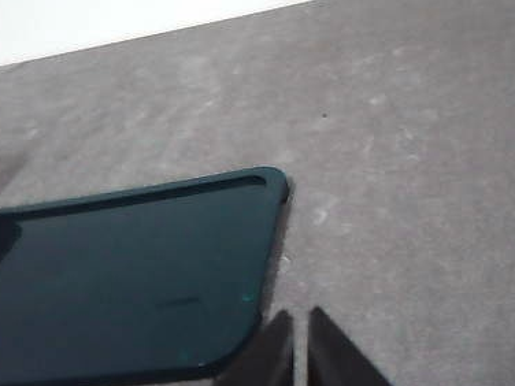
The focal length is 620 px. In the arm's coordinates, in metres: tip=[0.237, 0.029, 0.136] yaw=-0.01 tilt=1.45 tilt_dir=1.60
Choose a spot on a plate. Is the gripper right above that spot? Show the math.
Plate: at (96, 293)
Where the gripper would land: below the image
Gap right in the image ~ -0.147 m
Gap up in the image ~ 0.181 m
Image right, in the arm's axes = (cos(yaw), sin(yaw)) = (cos(-0.01), sin(-0.01)) = (1.000, -0.010)
Image up, in the arm's axes = (-sin(yaw), cos(yaw)) = (0.010, 1.000)
Move = gap right * image right + gap up * image up = -0.147 * (1.000, -0.010) + 0.181 * (0.010, 1.000) = (-0.145, 0.182) m
Goal = tip + move = (0.237, 0.029) + (-0.145, 0.182) = (0.092, 0.211) m
Length of the move = sqrt((-0.145)**2 + 0.182**2) = 0.233 m
Lined up (within 0.02 m)? 0.233 >= 0.02, so no
